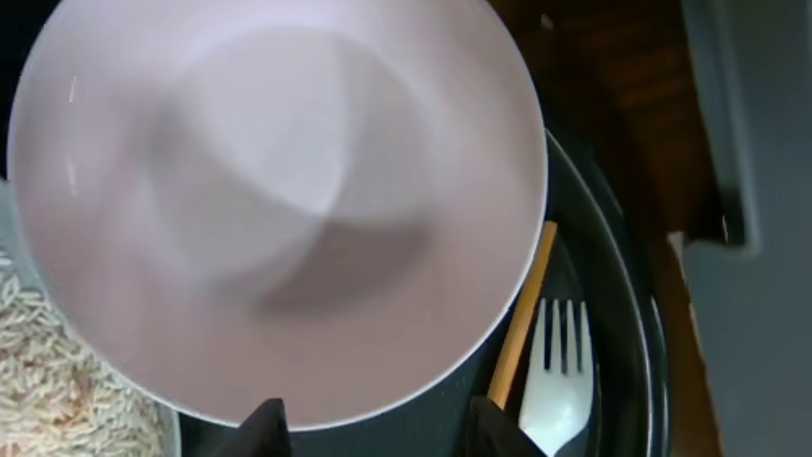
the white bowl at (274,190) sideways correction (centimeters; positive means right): -3
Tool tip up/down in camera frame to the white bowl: up
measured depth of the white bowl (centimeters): 16
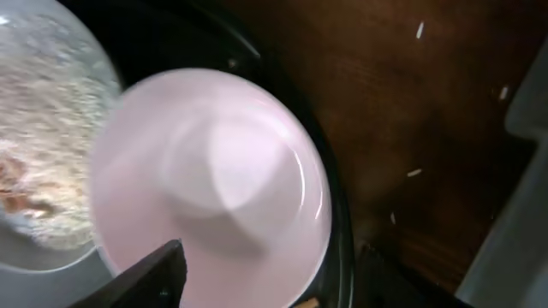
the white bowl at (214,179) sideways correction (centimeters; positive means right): -4
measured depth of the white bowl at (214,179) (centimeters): 18
